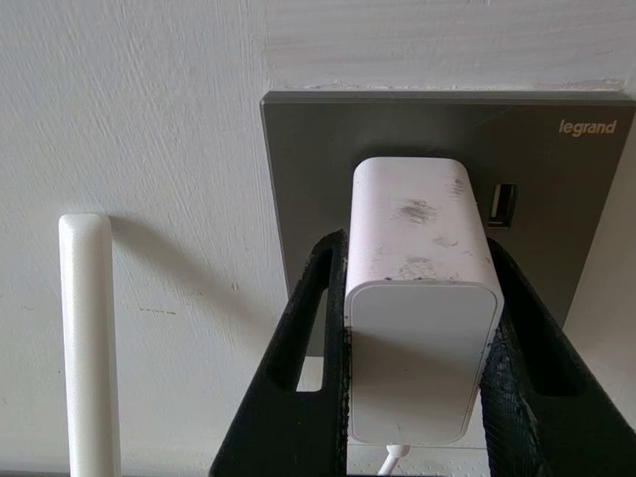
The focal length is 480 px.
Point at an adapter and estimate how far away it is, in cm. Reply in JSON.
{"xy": [419, 306], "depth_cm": 9.2}
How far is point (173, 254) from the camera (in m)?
0.16
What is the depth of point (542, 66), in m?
0.11
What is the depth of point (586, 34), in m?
0.11
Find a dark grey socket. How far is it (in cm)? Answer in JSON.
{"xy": [559, 218], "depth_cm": 13.0}
